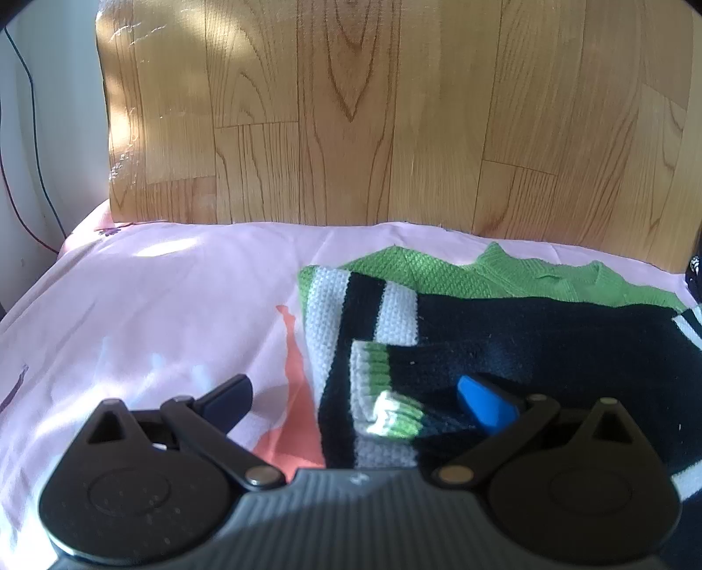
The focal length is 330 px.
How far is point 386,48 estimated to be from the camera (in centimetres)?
21.1

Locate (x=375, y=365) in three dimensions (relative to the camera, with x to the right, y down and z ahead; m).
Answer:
(0.006, 0.028, 0.132)

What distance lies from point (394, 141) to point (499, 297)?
0.17 m

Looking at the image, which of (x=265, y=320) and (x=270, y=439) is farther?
(x=265, y=320)

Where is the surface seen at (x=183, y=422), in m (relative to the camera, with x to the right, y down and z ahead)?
(-0.048, 0.034, 0.075)

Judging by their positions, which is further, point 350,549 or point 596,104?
point 596,104

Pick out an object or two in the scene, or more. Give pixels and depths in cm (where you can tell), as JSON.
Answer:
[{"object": "pink sheet", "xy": [154, 307], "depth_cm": 19.3}, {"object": "tucked-in cuff", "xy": [385, 403]}]

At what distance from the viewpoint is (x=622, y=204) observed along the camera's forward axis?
267 mm

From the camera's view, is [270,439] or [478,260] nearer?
[270,439]

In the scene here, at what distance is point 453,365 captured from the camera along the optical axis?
0.14 meters

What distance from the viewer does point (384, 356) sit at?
13.6cm

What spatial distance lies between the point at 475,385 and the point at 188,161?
1.034ft

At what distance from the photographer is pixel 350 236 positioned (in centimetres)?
28.3

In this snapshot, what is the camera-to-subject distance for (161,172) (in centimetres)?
27.3

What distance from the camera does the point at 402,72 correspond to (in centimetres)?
22.5

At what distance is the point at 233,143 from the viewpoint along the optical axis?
0.27m

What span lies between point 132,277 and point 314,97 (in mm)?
217

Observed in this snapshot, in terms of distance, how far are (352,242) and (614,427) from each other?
0.777ft
